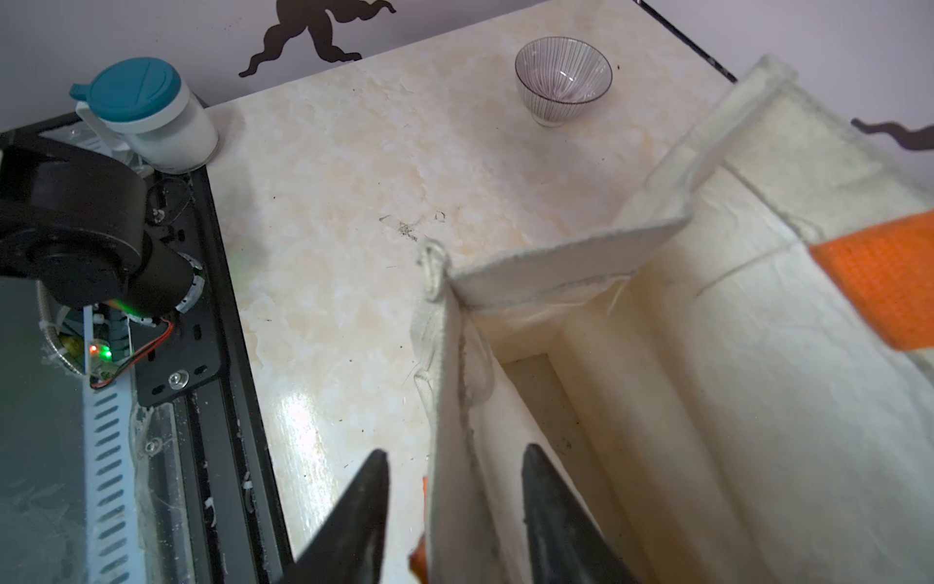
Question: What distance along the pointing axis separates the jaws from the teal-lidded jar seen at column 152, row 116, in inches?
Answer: 11.7 in more.

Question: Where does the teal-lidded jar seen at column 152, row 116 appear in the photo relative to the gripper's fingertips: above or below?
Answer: In the photo, the teal-lidded jar seen at column 152, row 116 is above the gripper's fingertips.

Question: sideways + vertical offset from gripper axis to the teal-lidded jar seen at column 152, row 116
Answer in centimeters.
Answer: You'd move 30.7 cm left and 7.9 cm up.

